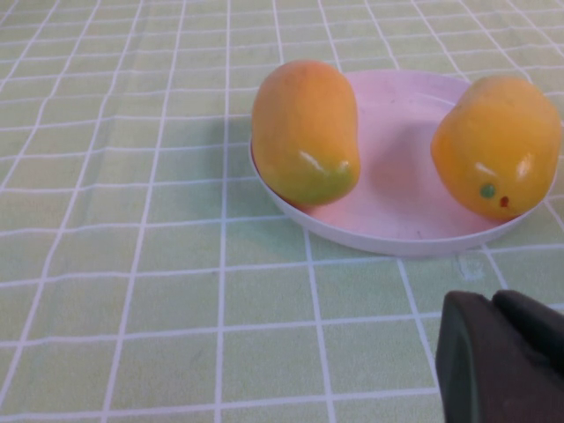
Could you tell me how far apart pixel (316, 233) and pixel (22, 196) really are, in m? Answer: 0.191 m
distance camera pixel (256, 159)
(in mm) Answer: 317 mm
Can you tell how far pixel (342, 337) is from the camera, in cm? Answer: 25.7 cm
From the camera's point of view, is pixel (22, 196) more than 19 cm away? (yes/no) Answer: Yes
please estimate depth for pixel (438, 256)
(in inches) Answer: 11.4 in
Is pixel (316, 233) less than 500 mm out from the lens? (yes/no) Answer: Yes
